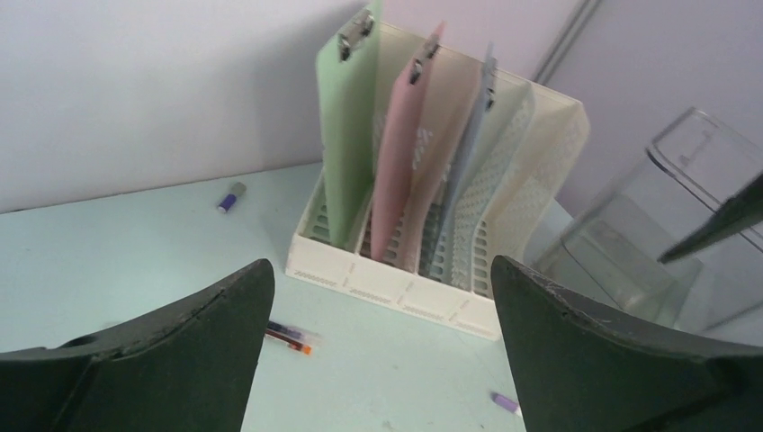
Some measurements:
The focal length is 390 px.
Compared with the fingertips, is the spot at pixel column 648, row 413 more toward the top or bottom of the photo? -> Bottom
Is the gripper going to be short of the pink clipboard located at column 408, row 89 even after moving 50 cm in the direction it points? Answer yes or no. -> No
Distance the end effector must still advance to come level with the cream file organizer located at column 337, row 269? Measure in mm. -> 194 mm
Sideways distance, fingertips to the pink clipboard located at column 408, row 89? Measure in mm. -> Right: 30 mm
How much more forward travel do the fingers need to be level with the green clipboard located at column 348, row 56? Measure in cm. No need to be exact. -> 32 cm
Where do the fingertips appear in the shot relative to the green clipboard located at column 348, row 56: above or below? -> Below
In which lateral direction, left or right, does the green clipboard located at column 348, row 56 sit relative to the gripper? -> Left
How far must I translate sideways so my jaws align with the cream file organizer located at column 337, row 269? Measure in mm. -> Left: 58 mm
